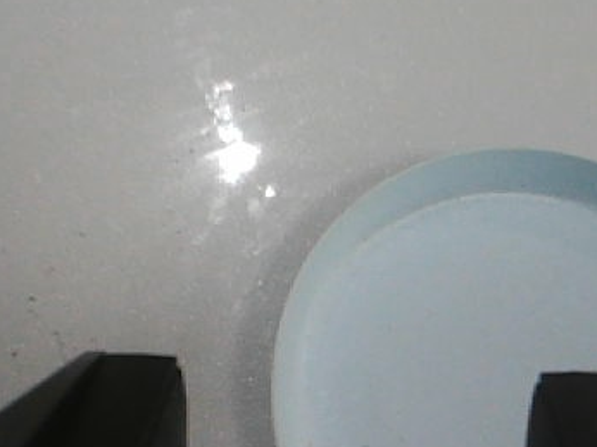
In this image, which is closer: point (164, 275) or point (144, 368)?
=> point (144, 368)
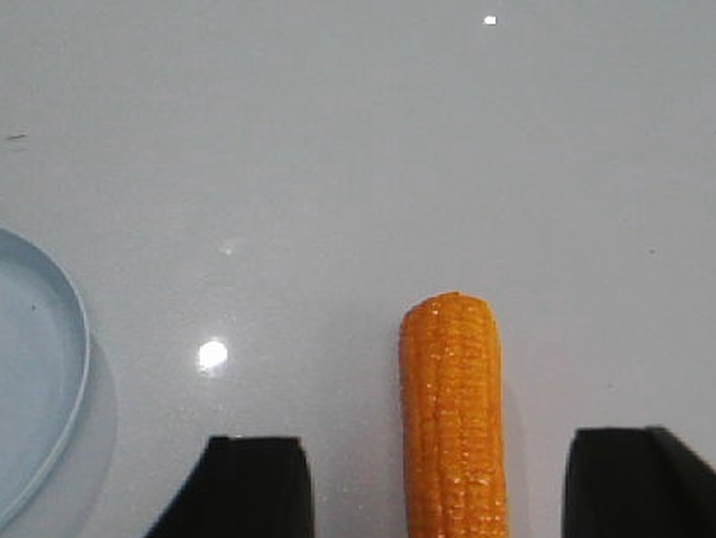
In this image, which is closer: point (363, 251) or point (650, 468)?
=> point (650, 468)
